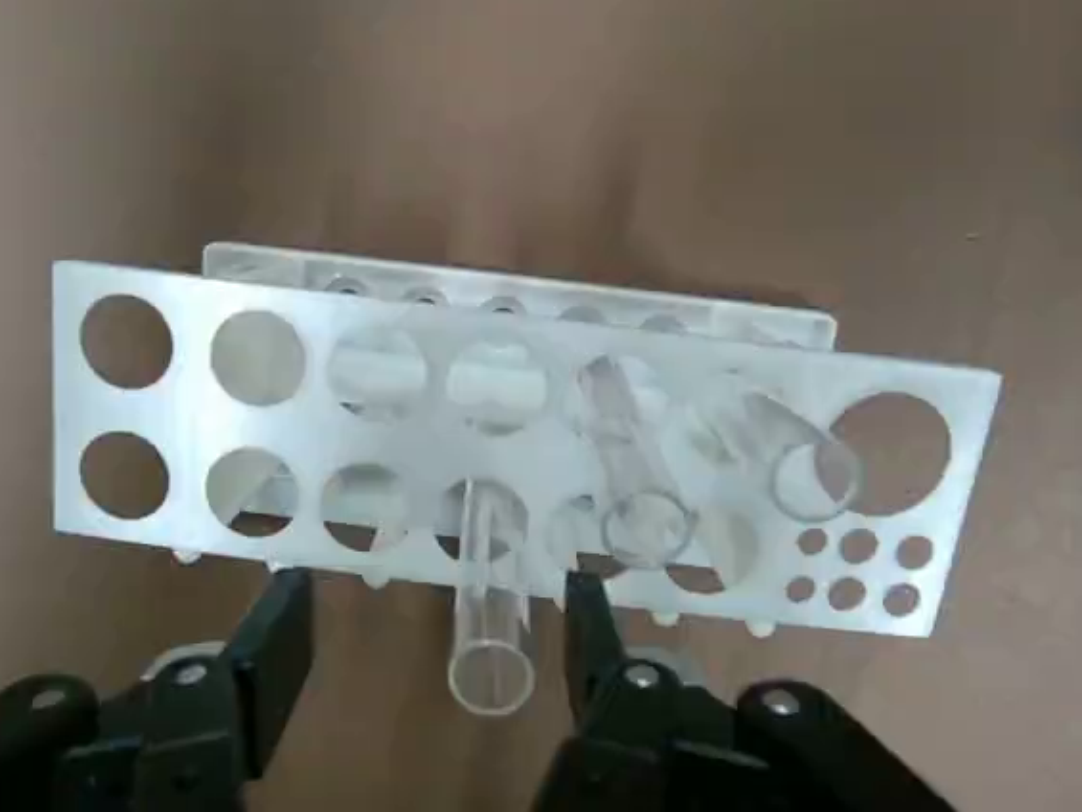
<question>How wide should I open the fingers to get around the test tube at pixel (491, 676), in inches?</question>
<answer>0.6</answer>
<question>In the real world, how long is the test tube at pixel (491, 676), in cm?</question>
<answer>5.1</answer>
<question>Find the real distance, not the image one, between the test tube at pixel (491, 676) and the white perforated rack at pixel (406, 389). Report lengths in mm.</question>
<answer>65</answer>
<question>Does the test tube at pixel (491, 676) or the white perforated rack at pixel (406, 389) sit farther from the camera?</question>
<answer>white perforated rack</answer>
